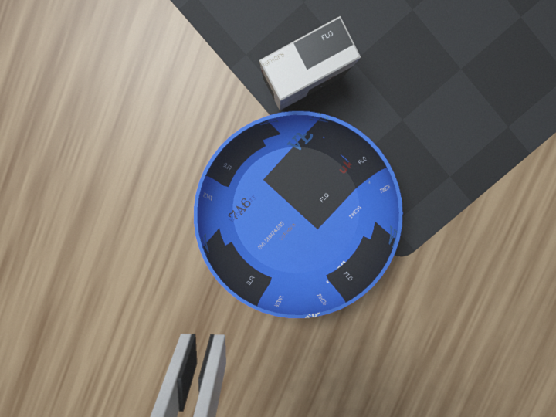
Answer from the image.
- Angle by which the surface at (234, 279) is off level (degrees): 65°
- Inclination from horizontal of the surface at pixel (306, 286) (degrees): 49°
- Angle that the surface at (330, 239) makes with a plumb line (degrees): 90°
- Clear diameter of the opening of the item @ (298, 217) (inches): 4.7 inches
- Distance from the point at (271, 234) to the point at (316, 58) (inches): 4.8 inches
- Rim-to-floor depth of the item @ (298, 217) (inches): 1.2 inches
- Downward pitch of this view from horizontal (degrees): 83°
